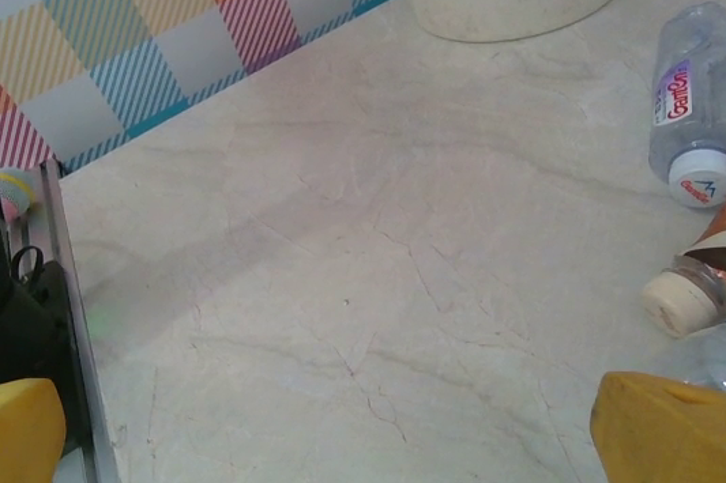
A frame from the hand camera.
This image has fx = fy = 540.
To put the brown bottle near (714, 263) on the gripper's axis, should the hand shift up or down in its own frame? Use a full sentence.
For pointing at the brown bottle near (714, 263), the required vertical shift in the end effector's frame is down.
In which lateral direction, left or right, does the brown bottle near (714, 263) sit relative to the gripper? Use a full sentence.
The side of the gripper that the brown bottle near (714, 263) is on is the right.
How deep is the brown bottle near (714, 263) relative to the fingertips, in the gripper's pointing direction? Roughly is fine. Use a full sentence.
Projected onto the approach axis, the distance from the fingertips to the brown bottle near (714, 263) comes to 0.16 m.
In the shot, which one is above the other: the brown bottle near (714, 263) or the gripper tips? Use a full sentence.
The brown bottle near (714, 263) appears above the gripper tips in the shot.
